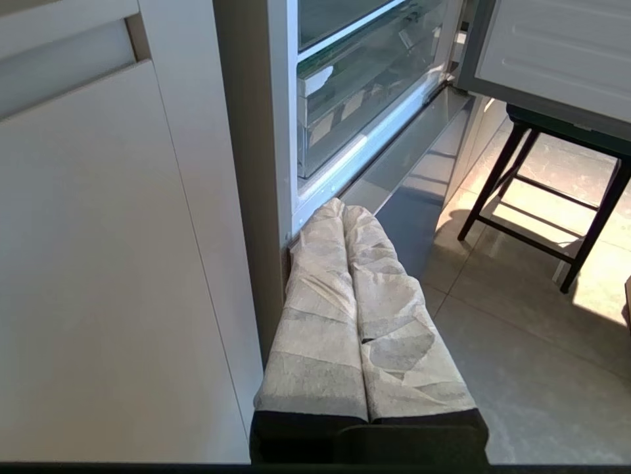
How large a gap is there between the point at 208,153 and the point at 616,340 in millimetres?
1496

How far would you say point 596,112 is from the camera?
722 mm

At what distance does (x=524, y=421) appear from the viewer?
1180mm

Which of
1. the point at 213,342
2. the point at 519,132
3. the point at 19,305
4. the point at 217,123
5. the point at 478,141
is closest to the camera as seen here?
the point at 19,305

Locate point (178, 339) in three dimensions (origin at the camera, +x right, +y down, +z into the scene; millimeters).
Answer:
(-147, 109, 450)

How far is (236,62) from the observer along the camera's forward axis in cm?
38.2

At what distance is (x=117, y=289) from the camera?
1.127 feet

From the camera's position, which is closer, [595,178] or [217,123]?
[217,123]

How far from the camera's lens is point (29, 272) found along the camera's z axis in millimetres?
269

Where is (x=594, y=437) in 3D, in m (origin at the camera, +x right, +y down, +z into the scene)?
(0.750, 0.539, 1.154)

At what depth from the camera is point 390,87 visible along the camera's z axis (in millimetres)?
686

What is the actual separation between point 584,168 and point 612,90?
5.078 feet

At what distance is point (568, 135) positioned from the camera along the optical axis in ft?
4.130

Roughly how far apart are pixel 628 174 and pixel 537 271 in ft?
1.530

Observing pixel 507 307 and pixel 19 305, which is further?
pixel 507 307

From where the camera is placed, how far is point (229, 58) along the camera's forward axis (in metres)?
0.383

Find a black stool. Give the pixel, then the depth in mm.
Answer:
[547, 190], 1686 mm

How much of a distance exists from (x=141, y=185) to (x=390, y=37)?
0.453 metres
